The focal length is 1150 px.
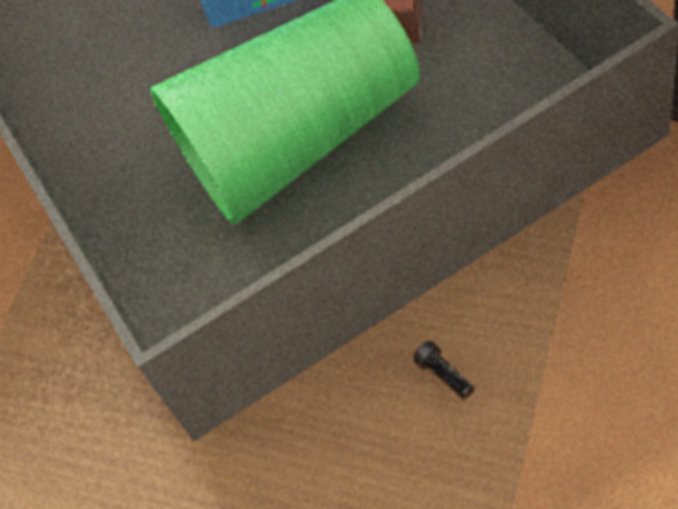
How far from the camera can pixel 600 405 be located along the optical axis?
1.570 ft

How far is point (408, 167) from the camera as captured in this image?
21.92 inches

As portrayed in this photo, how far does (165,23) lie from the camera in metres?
0.640

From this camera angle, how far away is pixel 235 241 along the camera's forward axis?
0.553 meters

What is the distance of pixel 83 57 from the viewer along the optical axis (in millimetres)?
639

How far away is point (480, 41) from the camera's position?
590mm
